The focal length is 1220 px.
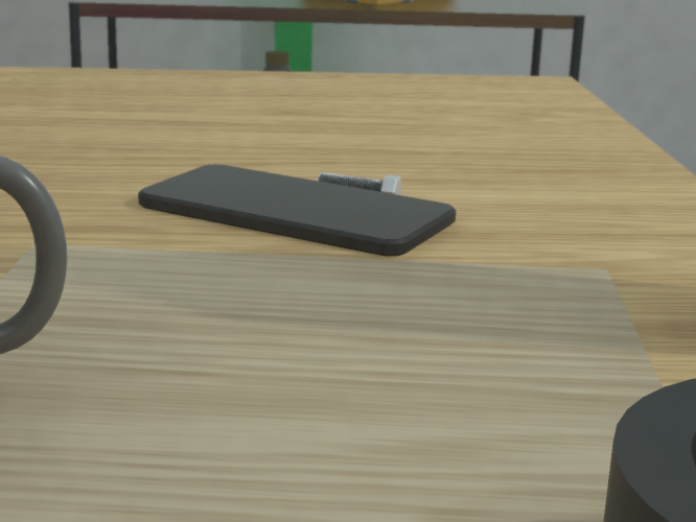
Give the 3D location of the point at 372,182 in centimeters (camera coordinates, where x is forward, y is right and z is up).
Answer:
(65.5, 1.3, 4.2)

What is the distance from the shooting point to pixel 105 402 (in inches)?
16.21

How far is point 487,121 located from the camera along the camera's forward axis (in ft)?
2.776

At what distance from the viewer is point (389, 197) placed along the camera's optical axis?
24.80 inches

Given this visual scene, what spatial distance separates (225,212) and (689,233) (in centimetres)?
23.3

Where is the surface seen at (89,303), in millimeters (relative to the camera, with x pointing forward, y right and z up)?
(498, -106, -17)

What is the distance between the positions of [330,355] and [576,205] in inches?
9.78

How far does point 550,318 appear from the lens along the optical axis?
1.635 ft

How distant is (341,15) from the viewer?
139.0 cm

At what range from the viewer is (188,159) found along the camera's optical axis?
724 millimetres

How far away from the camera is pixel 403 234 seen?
573 millimetres

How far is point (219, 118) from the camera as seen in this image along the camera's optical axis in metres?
0.830

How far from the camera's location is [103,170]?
2.275 feet

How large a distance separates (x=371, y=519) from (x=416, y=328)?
0.481 feet

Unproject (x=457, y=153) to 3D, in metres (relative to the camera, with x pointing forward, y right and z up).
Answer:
(0.756, 0.068, 0.066)
